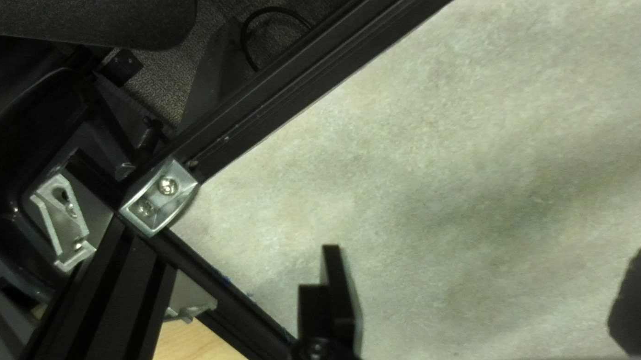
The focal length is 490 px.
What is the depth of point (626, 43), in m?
0.193
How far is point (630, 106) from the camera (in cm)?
20.9
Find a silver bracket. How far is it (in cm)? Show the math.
Location: (163, 192)
Opposite edges: (131, 223), (186, 170)
Apparent span = sqrt((186 - 131)^2 + (223 - 170)^2) = 76 px
Physical span ≈ 3.4 cm
Depth = focal length * physical span / apparent span = 490 * 3.4 / 76 = 21.9 cm
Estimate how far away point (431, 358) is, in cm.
31.1
